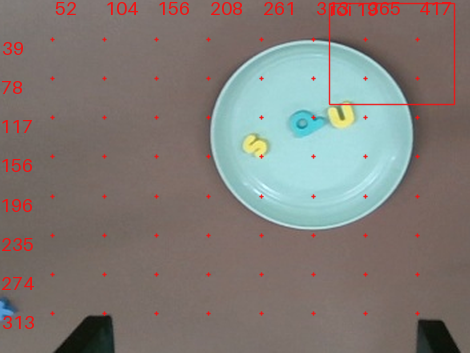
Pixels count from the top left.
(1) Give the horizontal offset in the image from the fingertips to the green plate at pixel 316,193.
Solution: Right: 2.7 cm.
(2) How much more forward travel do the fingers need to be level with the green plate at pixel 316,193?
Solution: 38.3 cm.
